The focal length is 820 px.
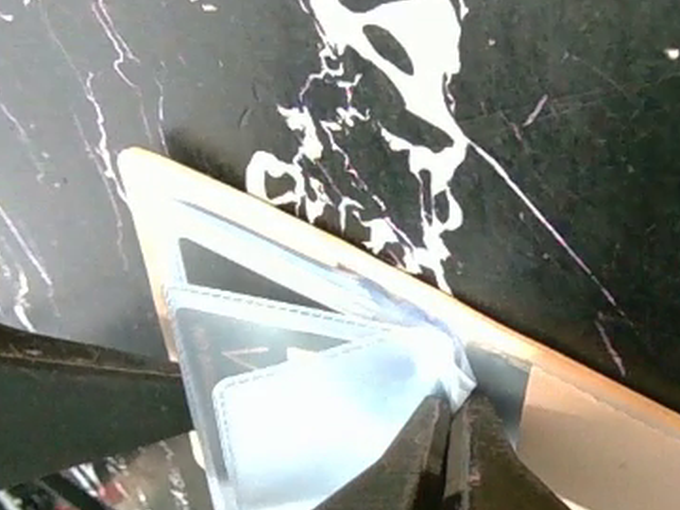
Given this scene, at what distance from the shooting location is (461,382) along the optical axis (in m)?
0.141

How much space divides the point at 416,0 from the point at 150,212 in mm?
98

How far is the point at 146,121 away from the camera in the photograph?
0.595 feet

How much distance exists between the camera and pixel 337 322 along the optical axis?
0.156 m

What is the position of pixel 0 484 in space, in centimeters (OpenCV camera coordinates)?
(-7.6, 5.3, 19.9)

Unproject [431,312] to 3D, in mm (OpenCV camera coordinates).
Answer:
(16, 10, 142)

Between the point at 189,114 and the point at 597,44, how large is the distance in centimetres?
9.3

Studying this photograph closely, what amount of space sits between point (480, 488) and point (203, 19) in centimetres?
9.6

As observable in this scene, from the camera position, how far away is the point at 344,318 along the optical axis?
0.509 feet

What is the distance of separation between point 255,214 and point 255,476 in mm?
57

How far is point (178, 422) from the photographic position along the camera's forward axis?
19.5cm

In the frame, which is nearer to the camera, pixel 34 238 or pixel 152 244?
pixel 152 244

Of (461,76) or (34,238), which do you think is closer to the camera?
(461,76)

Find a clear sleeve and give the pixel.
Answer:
(316, 410)

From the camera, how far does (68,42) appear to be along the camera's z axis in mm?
187

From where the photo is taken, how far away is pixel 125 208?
0.692 ft

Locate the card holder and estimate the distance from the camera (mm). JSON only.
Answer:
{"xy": [675, 461], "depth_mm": 116}

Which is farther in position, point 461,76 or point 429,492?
point 461,76

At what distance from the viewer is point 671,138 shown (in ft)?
0.310
